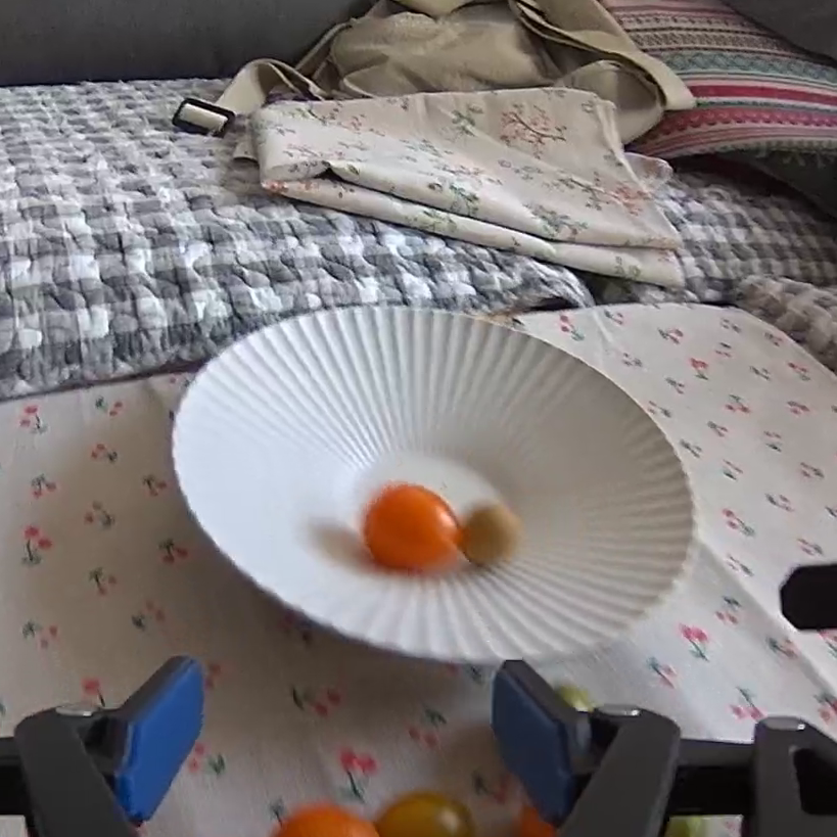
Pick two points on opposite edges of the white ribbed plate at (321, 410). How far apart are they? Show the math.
Real size ≈ 20.8 cm
Opposite edges: (176, 419), (690, 548)
Size in the image = √((690 − 176)² + (548 − 419)²) = 530 px
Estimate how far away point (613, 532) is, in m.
0.30
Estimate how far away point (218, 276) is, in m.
0.39
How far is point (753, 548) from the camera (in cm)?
33.5
